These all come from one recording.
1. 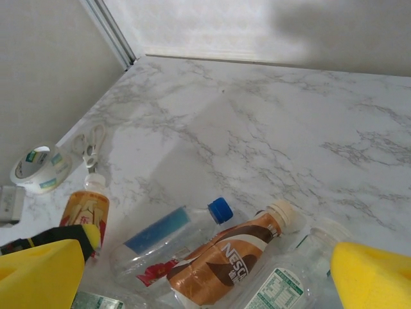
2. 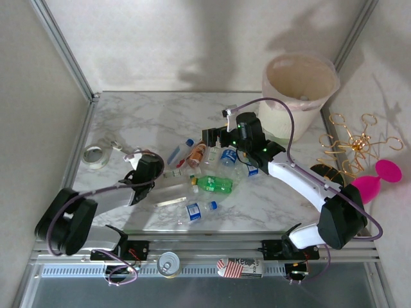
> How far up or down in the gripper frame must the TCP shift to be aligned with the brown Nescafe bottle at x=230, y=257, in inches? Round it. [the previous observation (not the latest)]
down by 5 inches
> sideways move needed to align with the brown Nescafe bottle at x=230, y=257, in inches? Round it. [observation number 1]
right by 1 inch
